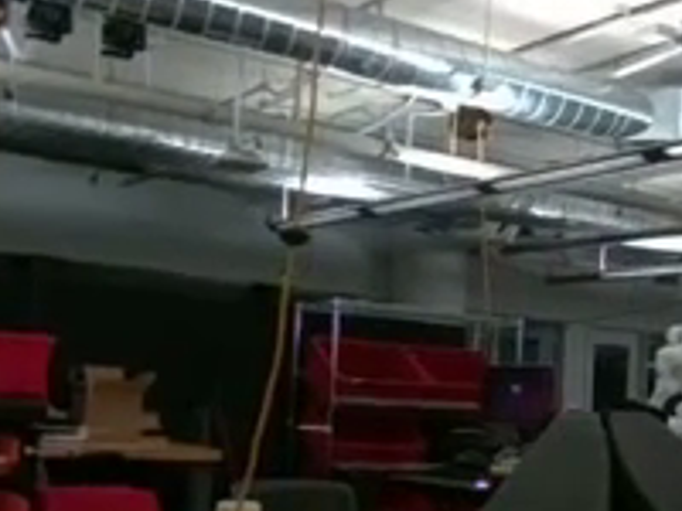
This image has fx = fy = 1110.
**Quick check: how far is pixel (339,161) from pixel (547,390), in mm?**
1513 mm

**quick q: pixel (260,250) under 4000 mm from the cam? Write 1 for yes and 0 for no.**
0

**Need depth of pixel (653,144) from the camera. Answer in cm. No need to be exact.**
509 cm

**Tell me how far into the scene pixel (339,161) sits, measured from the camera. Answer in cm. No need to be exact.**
549 cm

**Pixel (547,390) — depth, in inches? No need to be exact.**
209 in

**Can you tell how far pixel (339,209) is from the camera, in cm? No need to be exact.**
545 cm

